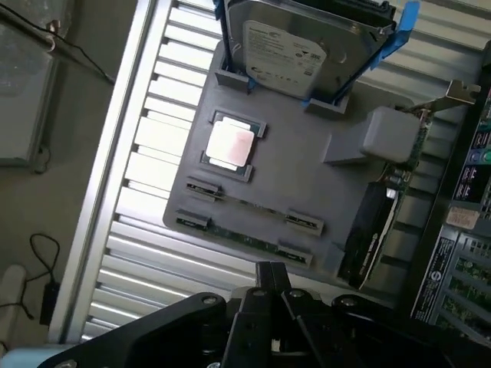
<question>With the gripper opened to 1 inch, will the processor chip at (231, 141) fit between the fingers? Reply YES or NO.</question>
<answer>NO</answer>
<question>What distance separates the processor chip at (231, 141) from the hard drive at (302, 47) in inches?</question>
<answer>4.8</answer>
<question>What depth does the camera see the processor chip at (231, 141) at in inches?</question>
<answer>12.0</answer>
